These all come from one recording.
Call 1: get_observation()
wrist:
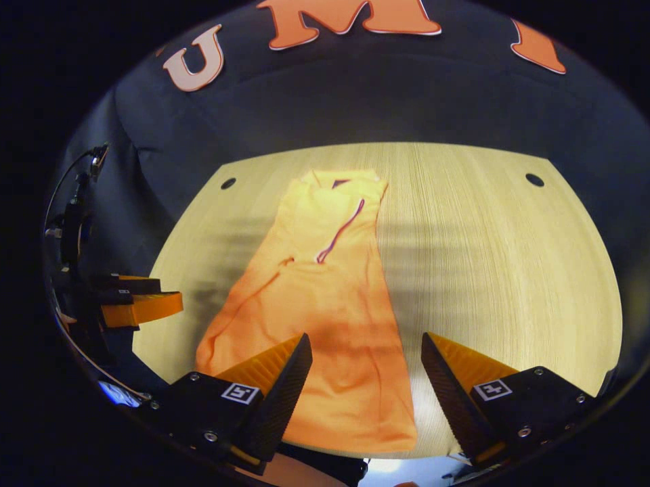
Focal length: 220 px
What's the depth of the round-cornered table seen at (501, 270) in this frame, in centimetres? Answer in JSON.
{"estimate_cm": 24.3}
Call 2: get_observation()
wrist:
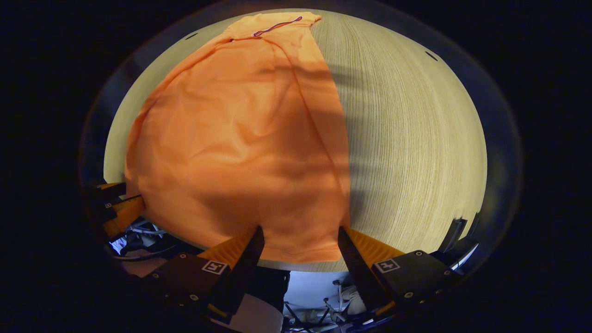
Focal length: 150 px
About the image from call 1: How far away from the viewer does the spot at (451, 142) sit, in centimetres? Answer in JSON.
{"estimate_cm": 44.7}
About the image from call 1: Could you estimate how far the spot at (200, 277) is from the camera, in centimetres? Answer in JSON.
{"estimate_cm": 40.2}
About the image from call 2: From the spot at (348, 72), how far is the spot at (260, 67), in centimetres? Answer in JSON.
{"estimate_cm": 11.2}
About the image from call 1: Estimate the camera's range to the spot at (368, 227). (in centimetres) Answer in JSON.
{"estimate_cm": 36.6}
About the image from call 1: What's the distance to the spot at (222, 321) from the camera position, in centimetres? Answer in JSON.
{"estimate_cm": 30.3}
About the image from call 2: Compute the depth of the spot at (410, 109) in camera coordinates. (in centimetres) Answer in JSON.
{"estimate_cm": 14.1}
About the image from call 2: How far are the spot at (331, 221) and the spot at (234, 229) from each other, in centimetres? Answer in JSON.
{"estimate_cm": 10.7}
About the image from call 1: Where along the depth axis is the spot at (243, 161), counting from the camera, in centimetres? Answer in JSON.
{"estimate_cm": 68.9}
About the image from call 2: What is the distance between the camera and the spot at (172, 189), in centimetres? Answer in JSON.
{"estimate_cm": 13.9}
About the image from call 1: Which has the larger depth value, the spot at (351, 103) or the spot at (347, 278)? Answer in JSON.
{"estimate": "spot at (351, 103)"}
